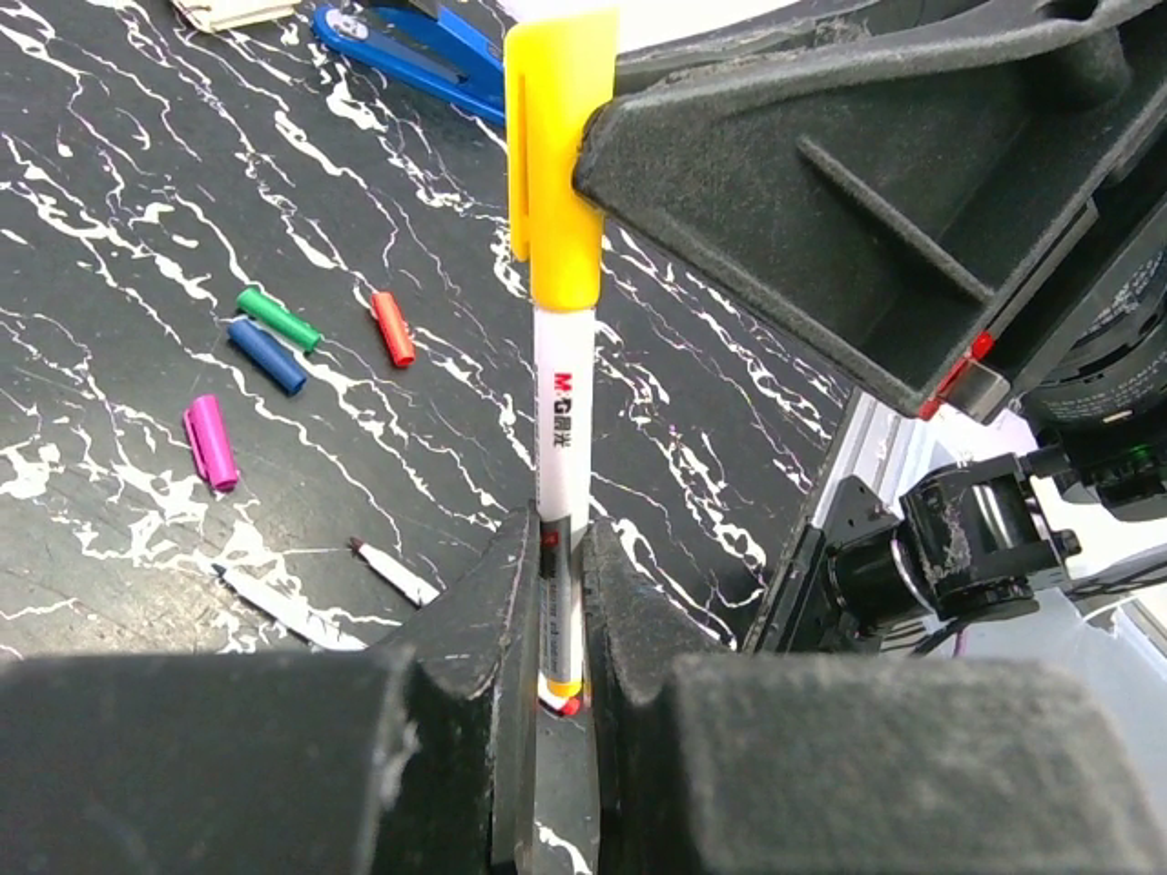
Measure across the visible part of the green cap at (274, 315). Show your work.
True span ≈ 4.3 cm
Edge pixels: (241, 293), (316, 343)
Span in pixels = √((316 − 241)² + (343 − 293)²) = 90 px
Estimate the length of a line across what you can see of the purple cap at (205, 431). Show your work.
True span ≈ 4.2 cm
Edge pixels: (196, 399), (222, 489)
Span in pixels = √((222 − 196)² + (489 − 399)²) = 94 px
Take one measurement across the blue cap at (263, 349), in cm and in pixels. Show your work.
True span ≈ 4.5 cm
Edge pixels: (235, 321), (300, 387)
Span in pixels = √((300 − 235)² + (387 − 321)²) = 93 px
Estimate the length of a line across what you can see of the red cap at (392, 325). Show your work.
True span ≈ 4.5 cm
Edge pixels: (379, 292), (408, 365)
Span in pixels = √((408 − 379)² + (365 − 292)²) = 79 px
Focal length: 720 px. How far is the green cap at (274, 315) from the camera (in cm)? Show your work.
Distance = focal length × true span ÷ span in pixels = 720 × 4.3 ÷ 90 = 34.4 cm
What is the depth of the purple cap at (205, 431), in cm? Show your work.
Distance = focal length × true span ÷ span in pixels = 720 × 4.2 ÷ 94 = 32.2 cm
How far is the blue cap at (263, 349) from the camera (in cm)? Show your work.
Distance = focal length × true span ÷ span in pixels = 720 × 4.5 ÷ 93 = 34.8 cm
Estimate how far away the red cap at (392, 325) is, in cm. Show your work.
Distance = focal length × true span ÷ span in pixels = 720 × 4.5 ÷ 79 = 41.0 cm
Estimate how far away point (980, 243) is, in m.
0.13
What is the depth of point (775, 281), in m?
0.12
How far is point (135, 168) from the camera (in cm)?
35.9
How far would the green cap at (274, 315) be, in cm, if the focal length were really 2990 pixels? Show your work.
Distance = focal length × true span ÷ span in pixels = 2990 × 4.3 ÷ 90 = 142.9 cm
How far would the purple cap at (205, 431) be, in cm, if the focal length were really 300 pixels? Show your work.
Distance = focal length × true span ÷ span in pixels = 300 × 4.2 ÷ 94 = 13.4 cm
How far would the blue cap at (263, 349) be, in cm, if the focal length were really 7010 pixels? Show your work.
Distance = focal length × true span ÷ span in pixels = 7010 × 4.5 ÷ 93 = 339.2 cm
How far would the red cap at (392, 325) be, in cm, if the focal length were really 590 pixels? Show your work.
Distance = focal length × true span ÷ span in pixels = 590 × 4.5 ÷ 79 = 33.6 cm
